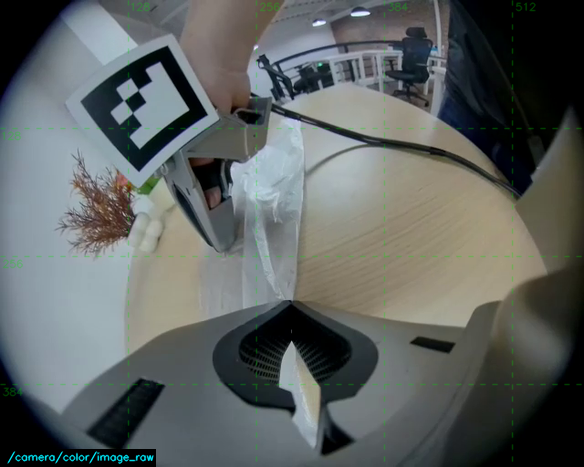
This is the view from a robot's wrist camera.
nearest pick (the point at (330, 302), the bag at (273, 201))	point at (330, 302)
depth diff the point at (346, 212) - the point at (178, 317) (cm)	-4.8
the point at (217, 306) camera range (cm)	16.1
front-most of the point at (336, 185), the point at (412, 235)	point at (412, 235)
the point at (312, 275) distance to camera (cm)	12.9
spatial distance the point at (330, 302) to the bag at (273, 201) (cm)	14.4
